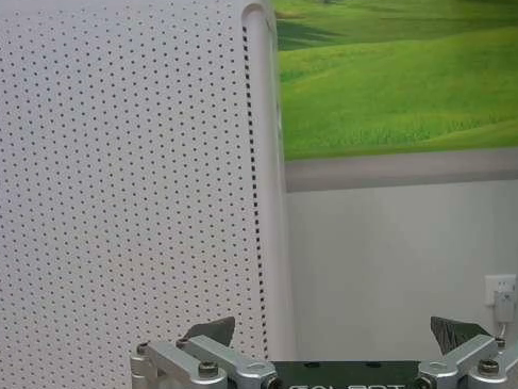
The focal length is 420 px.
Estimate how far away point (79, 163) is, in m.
0.639
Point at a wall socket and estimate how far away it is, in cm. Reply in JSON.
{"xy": [498, 281], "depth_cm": 111.5}
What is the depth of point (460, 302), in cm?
113.8
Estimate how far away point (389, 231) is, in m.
1.119
